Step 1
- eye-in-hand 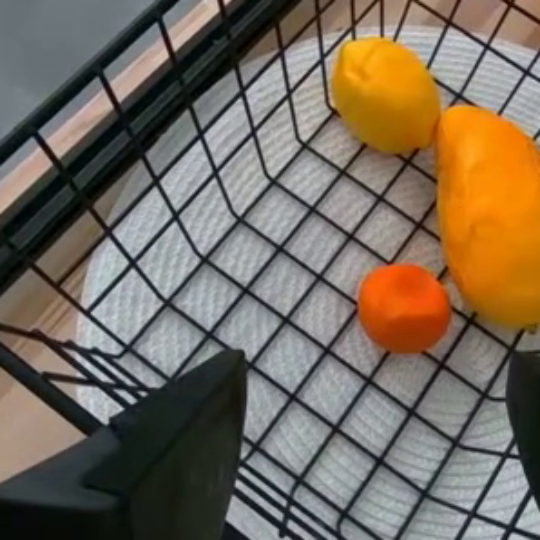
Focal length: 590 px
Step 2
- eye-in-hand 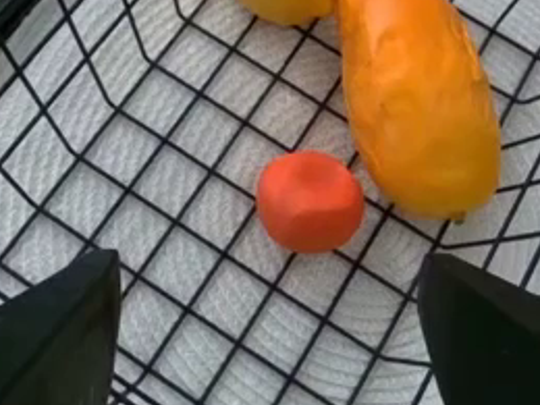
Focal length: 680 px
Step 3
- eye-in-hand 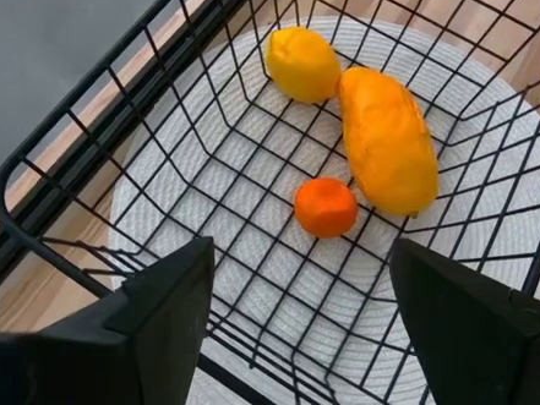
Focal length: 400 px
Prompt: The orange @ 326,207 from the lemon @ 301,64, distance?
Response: 112 mm

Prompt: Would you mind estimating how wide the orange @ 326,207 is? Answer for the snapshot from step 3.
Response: 43 mm

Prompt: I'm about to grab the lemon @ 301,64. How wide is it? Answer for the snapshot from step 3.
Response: 58 mm

